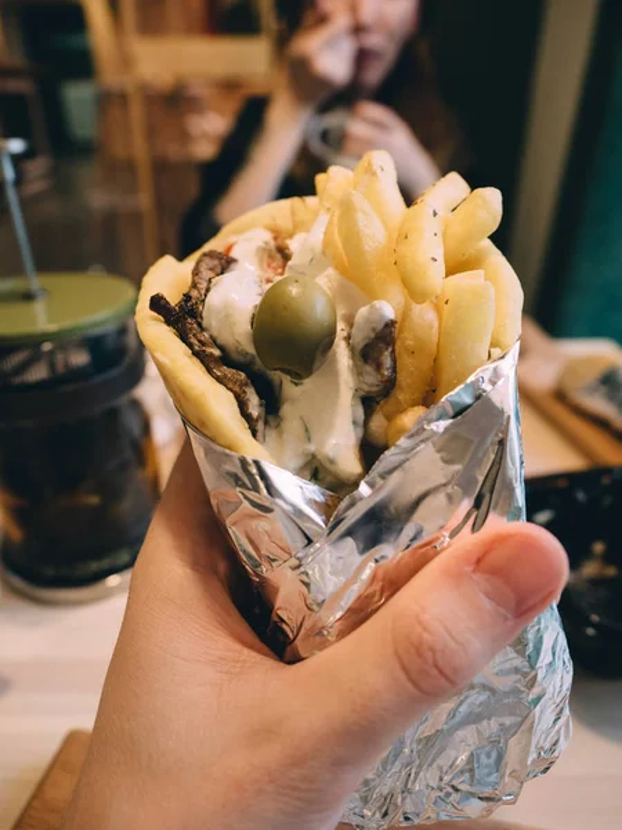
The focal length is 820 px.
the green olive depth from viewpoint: 16.6 centimetres
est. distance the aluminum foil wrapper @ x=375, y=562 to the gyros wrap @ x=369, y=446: 2.7 centimetres
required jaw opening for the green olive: 2.0 centimetres
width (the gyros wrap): 6.8 centimetres
